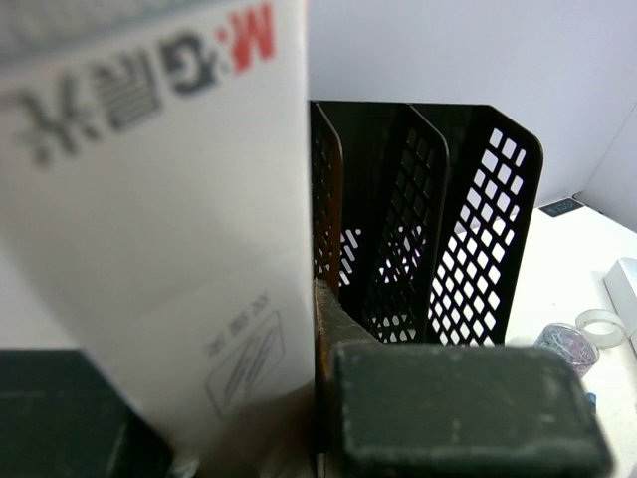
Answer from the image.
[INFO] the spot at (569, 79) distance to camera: 0.578 m
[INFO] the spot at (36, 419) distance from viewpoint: 0.031 m
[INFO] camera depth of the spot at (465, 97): 0.485 m
